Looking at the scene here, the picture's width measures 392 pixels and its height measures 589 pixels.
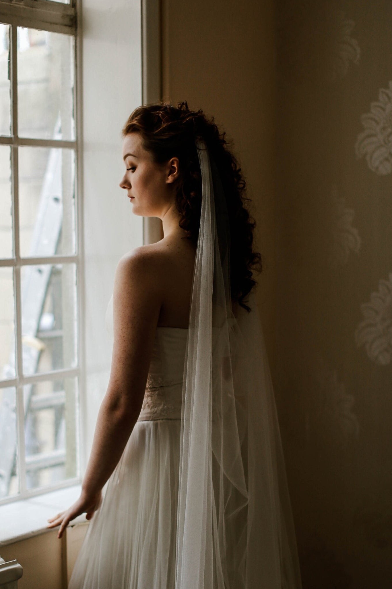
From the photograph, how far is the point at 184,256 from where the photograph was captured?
1546mm

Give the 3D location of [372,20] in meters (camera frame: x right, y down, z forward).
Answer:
(0.54, -0.83, 2.09)

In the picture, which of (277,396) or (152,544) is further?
(277,396)

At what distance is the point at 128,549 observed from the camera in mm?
1567

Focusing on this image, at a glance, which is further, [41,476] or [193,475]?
[41,476]

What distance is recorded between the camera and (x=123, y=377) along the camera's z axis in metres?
1.49

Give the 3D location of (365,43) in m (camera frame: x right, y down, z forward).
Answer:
(0.52, -0.77, 2.11)

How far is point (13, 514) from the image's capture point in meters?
1.74

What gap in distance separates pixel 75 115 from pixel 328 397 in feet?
3.89

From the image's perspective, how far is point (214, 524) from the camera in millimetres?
1462

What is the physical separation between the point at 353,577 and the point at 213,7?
1.82 metres

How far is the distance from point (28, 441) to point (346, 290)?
1488 mm

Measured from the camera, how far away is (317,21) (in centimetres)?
218

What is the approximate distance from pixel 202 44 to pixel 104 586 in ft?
4.86

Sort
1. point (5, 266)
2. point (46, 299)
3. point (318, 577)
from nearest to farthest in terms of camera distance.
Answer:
point (5, 266) → point (318, 577) → point (46, 299)

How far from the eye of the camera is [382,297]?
210 centimetres

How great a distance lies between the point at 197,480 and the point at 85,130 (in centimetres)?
109

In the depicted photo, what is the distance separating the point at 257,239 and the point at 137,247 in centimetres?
57

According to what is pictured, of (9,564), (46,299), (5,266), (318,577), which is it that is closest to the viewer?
(9,564)

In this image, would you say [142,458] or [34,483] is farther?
[34,483]

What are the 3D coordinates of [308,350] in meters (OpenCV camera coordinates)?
(0.37, 0.19, 2.23)

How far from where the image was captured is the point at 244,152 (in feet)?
6.96

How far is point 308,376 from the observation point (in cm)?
223
